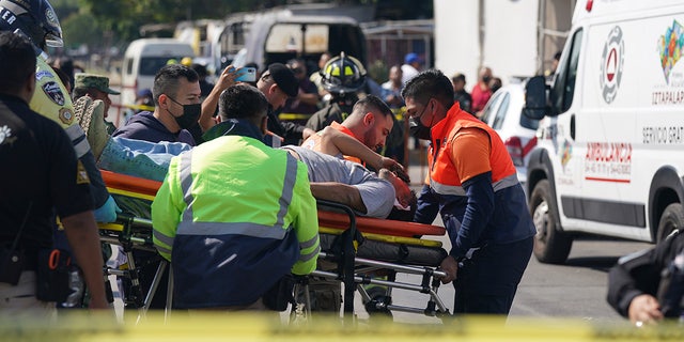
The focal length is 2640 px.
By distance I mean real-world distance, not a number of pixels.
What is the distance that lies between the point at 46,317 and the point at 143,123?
507 centimetres

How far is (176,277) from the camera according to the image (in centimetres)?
1070

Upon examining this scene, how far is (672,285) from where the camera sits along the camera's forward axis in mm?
8422

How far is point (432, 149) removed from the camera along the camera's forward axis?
44.3ft

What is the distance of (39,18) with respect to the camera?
1237cm

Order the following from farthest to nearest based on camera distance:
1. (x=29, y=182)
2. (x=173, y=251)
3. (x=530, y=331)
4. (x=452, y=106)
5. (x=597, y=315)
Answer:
(x=597, y=315), (x=452, y=106), (x=173, y=251), (x=29, y=182), (x=530, y=331)

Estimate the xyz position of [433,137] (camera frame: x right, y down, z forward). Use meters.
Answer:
(0.46, -0.17, 13.24)

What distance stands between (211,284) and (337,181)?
2.44 metres

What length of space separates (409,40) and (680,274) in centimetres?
6674

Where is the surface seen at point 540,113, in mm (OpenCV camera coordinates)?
(1808, -521, 24094)

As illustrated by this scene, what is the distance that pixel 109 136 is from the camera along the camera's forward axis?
12828 mm

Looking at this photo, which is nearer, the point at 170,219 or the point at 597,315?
the point at 170,219

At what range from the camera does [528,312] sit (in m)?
19.9

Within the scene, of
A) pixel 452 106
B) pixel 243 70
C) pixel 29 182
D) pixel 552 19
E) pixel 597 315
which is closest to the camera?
pixel 29 182

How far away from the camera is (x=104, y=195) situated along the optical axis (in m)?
10.6

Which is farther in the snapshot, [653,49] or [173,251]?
[653,49]

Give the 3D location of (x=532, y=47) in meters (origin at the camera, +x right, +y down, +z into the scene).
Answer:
(3.66, -2.37, 50.69)

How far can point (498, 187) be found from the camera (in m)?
13.0

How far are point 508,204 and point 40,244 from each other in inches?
166

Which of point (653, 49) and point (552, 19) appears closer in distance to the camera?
point (653, 49)

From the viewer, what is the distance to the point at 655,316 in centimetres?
837

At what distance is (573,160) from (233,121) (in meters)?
12.9

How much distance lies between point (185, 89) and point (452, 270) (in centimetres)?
245
